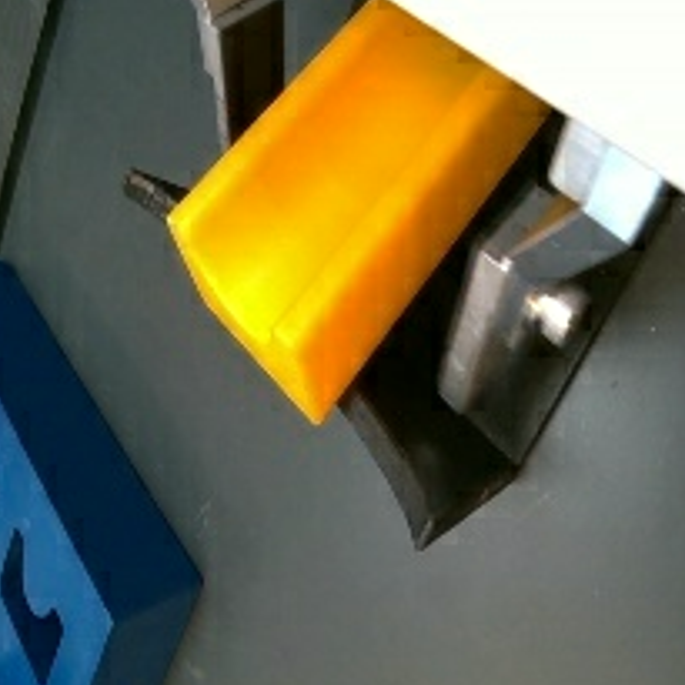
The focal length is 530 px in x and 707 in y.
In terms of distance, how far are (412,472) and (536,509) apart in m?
0.070

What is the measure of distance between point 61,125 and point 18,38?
4.8 cm

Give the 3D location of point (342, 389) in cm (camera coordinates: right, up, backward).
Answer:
(0.0, -0.9, -12.7)

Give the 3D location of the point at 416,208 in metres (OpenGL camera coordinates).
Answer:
(0.017, 0.023, -0.120)

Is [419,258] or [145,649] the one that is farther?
[145,649]

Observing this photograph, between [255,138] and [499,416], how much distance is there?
9.6cm

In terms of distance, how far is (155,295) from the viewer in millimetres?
261

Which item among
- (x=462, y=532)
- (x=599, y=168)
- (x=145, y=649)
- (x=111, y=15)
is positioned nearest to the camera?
(x=599, y=168)

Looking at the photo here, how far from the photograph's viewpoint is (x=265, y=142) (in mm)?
133

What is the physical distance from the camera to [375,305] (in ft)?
0.404

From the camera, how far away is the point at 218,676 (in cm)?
23.1

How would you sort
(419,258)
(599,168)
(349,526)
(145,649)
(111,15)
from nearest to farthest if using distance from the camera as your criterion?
(599,168) < (419,258) < (349,526) < (145,649) < (111,15)

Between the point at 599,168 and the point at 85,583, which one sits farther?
the point at 85,583

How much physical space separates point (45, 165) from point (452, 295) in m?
0.275

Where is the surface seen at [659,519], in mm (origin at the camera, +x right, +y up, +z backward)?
(88, -37, -148)

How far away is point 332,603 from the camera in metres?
0.202

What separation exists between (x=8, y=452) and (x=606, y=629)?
0.253m

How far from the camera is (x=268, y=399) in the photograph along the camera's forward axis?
0.725ft

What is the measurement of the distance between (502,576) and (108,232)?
236mm

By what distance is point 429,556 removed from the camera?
18.3cm

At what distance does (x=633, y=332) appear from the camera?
0.153m

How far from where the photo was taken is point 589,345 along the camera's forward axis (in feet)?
0.514

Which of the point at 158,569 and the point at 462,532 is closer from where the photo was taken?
the point at 462,532
